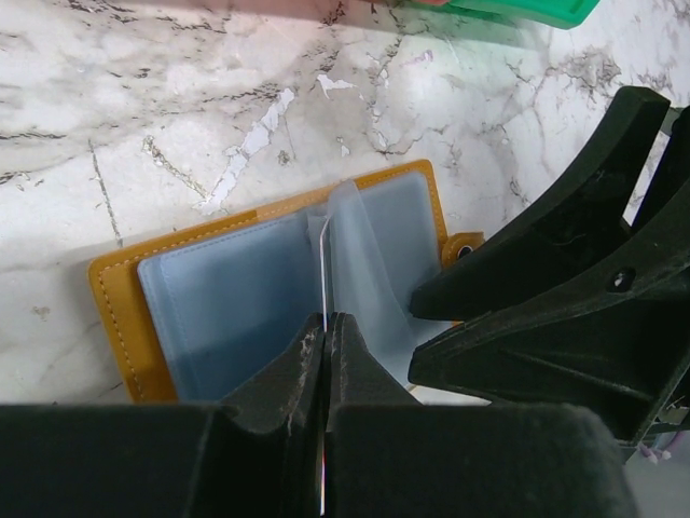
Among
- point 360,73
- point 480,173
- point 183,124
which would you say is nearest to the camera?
point 183,124

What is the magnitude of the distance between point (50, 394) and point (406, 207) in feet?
0.488

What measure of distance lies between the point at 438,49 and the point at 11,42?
18.2 centimetres

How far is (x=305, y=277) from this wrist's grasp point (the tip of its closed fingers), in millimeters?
32

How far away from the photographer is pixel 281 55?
0.177 meters

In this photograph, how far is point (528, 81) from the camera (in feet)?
0.962

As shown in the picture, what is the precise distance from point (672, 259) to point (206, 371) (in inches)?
5.45

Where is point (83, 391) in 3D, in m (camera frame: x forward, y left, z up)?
(0.136, 0.076, -0.038)

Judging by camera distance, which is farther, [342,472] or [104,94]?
[104,94]

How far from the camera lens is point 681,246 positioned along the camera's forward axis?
0.391 feet

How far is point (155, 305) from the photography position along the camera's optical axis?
0.449 ft

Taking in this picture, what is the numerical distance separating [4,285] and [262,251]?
0.241 feet

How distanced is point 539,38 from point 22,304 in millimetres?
317

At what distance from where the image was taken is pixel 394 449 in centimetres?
3.1

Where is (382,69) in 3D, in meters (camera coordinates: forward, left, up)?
(0.210, -0.017, 0.085)

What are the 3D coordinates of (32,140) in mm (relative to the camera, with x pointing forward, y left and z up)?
(127, 84, 32)

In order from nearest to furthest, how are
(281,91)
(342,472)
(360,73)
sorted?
(342,472) < (281,91) < (360,73)

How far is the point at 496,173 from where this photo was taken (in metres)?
0.271

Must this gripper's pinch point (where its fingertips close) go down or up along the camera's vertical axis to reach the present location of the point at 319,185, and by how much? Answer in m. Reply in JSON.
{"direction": "up", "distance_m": 0.050}

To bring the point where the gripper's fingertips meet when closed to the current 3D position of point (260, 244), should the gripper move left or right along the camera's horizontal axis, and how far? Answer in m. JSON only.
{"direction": "left", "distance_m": 0.025}

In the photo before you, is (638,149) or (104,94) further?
(638,149)

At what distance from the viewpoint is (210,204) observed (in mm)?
160

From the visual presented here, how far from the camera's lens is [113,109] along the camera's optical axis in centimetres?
14.0

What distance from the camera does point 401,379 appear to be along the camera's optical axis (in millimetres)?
209

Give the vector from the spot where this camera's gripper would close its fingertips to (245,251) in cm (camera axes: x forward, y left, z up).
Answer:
(1.0, 2.9, 2.3)

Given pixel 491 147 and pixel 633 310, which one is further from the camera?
pixel 491 147
